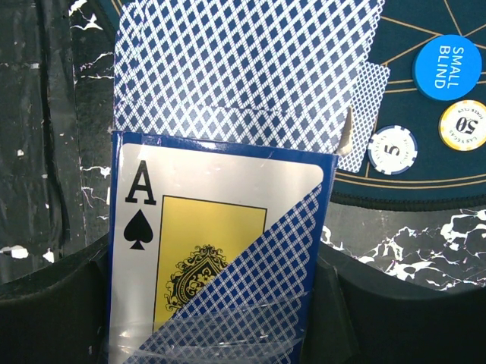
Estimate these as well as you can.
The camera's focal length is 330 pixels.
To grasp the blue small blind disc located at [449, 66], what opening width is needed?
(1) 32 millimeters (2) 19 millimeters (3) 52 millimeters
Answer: 3
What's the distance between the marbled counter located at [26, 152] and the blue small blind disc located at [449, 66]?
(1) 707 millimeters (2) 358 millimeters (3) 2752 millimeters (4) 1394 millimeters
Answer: 2
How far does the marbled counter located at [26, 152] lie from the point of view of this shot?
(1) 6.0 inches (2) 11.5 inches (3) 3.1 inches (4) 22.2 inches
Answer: 2
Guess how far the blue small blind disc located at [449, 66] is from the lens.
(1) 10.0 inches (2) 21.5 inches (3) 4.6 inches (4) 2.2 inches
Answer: 1
